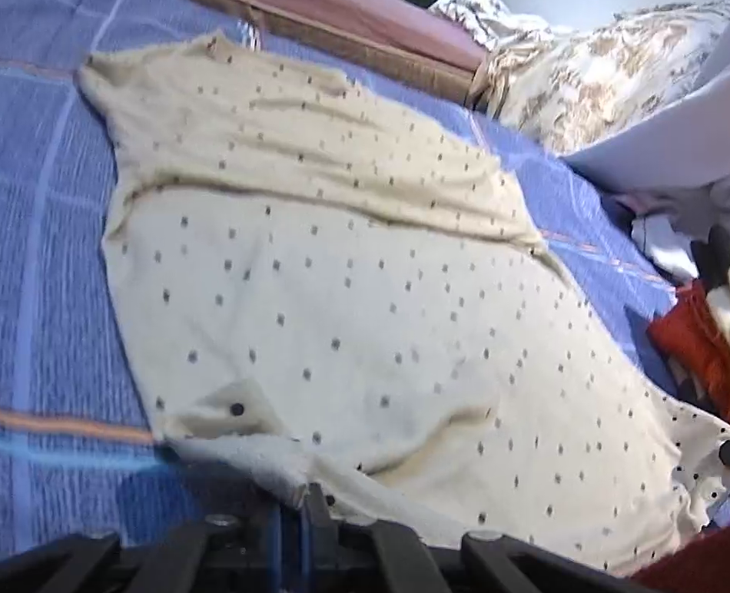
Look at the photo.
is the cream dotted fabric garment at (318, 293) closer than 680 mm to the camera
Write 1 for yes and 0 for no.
1

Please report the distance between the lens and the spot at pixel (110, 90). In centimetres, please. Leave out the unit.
36.7

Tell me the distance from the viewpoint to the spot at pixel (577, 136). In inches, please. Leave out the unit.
43.5

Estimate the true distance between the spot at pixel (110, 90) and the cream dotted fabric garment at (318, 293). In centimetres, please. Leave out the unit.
22.1

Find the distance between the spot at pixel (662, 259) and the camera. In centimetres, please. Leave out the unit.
76.5

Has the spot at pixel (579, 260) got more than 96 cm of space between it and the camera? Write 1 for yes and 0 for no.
0

